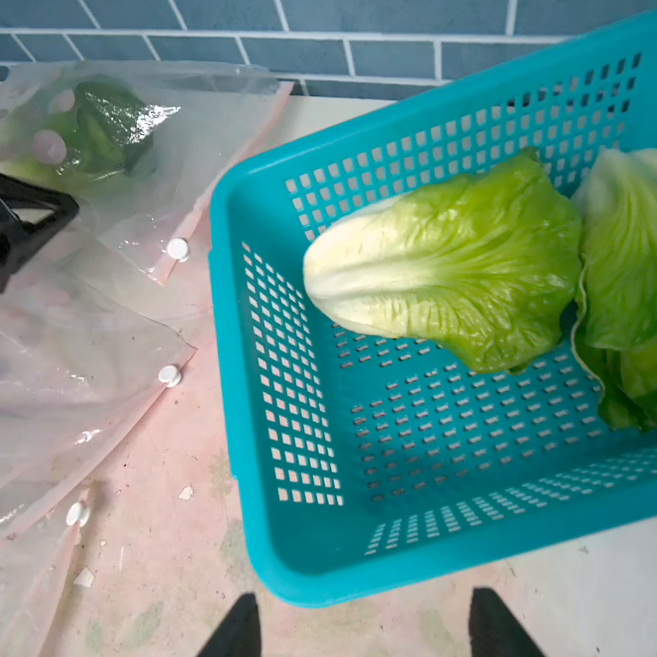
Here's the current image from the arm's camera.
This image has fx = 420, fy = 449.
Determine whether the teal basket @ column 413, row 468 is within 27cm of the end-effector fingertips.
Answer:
yes
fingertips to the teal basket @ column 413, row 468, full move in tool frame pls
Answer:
3.8cm to the right; 10.0cm down; 17.1cm forward
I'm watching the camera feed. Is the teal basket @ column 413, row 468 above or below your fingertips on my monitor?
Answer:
above
